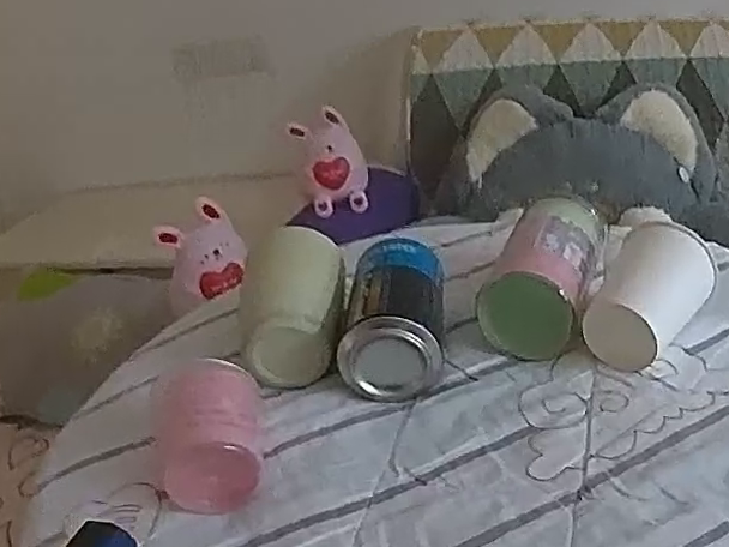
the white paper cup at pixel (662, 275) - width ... 6.2 cm
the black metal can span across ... 6.1 cm
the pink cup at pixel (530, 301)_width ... 6.0 cm
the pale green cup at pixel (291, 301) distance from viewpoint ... 47.9 cm
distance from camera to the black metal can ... 44.9 cm
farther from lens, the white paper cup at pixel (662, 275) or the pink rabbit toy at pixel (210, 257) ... The pink rabbit toy
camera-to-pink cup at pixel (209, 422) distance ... 38.5 cm
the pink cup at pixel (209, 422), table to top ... 5.7 cm
